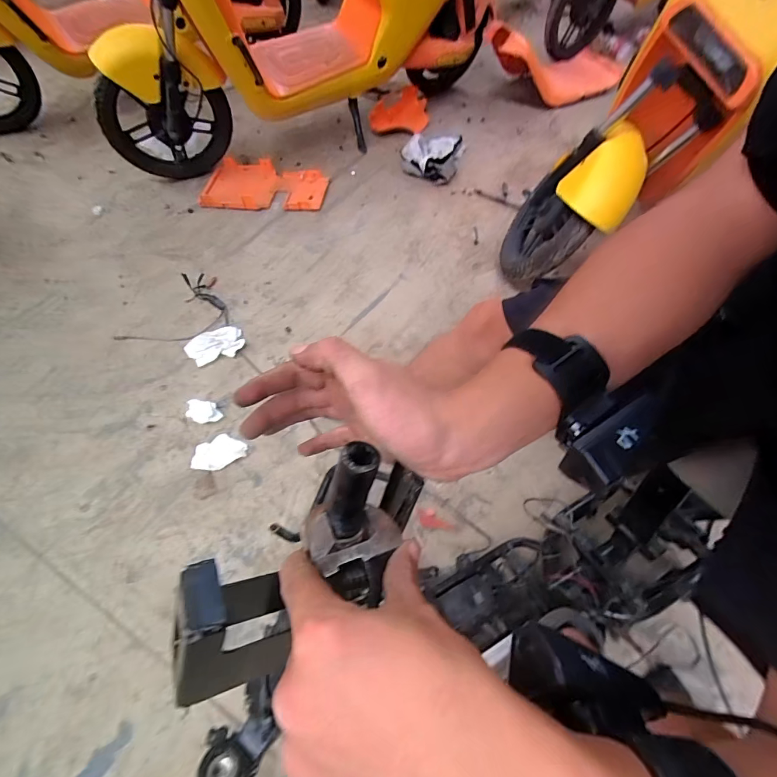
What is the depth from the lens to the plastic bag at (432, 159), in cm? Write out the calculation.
Edge pixels: (400, 152), (462, 152)
True size parallel to the image plane ~ 23.7 cm
Size in the image = 462 - 400 = 62 px
Focal length ~ 390 px
Distance from the camera = focal length * true size / size in the image = 390 * 23.7 / 62 = 149.1 cm
